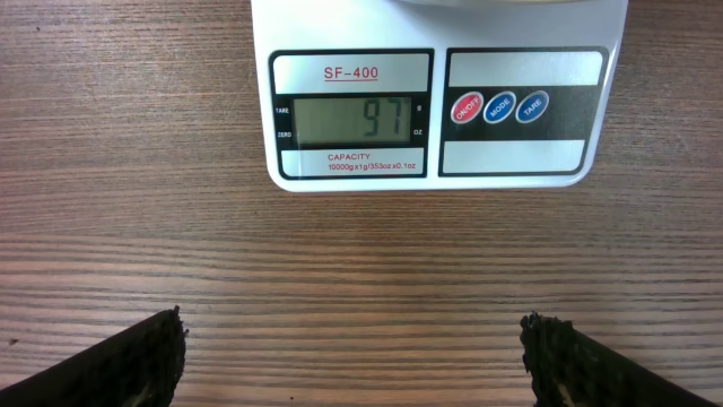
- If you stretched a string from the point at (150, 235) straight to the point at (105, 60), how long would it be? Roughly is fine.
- Around 88 millimetres.
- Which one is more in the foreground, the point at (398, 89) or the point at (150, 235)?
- The point at (398, 89).
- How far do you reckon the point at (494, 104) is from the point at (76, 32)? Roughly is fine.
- Around 192 millimetres.
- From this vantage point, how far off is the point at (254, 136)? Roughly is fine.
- Around 180 millimetres.
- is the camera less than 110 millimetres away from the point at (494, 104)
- No.
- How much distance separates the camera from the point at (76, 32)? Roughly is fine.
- Around 166 millimetres.
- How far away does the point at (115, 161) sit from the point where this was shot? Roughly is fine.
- Around 182 millimetres.
